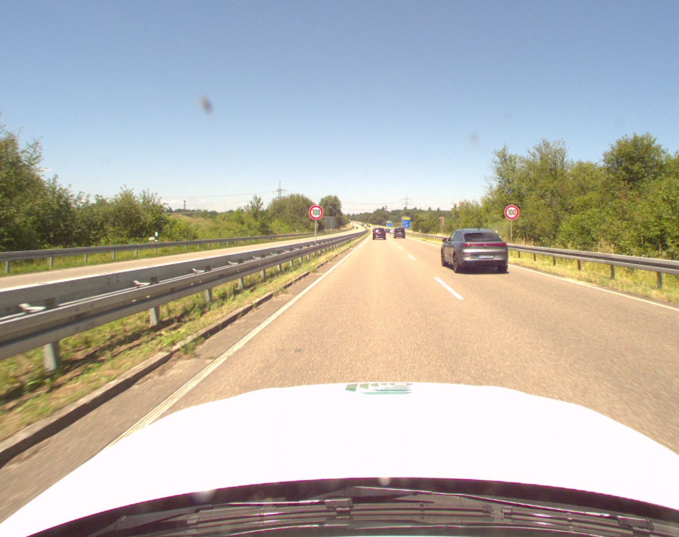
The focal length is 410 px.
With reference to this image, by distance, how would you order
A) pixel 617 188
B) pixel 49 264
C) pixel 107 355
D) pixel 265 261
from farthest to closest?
1. pixel 49 264
2. pixel 617 188
3. pixel 265 261
4. pixel 107 355

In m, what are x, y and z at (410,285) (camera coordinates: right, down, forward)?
(1.93, 0.42, 10.97)

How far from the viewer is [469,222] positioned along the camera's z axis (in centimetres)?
4691

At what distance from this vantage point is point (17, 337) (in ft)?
13.2

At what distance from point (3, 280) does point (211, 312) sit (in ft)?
36.9

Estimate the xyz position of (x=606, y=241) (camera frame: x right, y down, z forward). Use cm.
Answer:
(1114, -110, 1629)

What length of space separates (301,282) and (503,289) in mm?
5647

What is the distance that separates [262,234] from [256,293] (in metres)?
46.3

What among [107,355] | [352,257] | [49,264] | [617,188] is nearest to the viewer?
[107,355]

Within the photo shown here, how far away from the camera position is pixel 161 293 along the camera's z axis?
6343 millimetres

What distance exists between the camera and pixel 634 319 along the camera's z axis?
21.0 ft

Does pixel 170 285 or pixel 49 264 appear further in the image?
pixel 49 264

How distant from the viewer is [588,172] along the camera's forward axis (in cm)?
2534

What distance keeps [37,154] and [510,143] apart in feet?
120

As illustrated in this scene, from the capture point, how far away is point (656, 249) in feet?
45.3

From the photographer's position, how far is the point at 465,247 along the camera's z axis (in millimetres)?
12797

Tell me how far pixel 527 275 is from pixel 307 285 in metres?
6.76

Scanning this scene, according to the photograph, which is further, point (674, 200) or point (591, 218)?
point (591, 218)

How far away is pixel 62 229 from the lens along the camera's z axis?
2705cm

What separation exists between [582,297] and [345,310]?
16.3 feet

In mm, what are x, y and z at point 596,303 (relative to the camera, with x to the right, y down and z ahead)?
(5044, 673, 7770)

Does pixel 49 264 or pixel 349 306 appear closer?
pixel 349 306

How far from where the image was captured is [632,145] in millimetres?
17405
